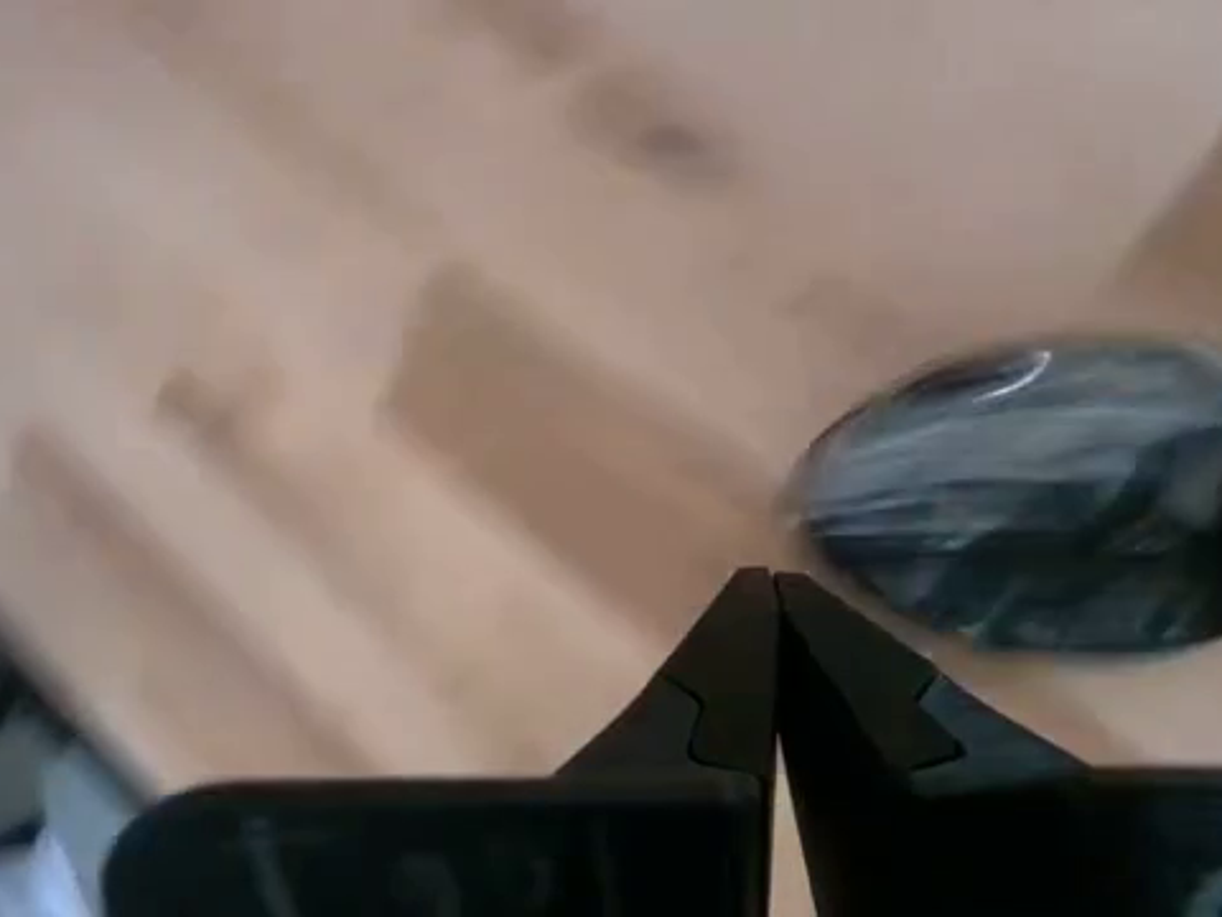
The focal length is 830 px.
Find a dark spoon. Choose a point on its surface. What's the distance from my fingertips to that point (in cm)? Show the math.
Where the fingertips would meet: at (784, 598), depth: about 10.9 cm
Dark spoon: at (1070, 497), depth: about 11.4 cm
Ahead = object depth - fingertip depth = 11.4 - 10.9 = 0.5 cm
Right of the fingertips: about 4.0 cm
Down from the fingertips: about -1.3 cm
Straight-line distance = sqrt(ahead^2 + right^2 + down^2) = sqrt(0.5^2 + 4.0^2 + (-1.3)^2) = 4.2 cm
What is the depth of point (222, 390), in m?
0.198
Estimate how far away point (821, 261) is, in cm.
12.6
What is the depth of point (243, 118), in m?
0.170
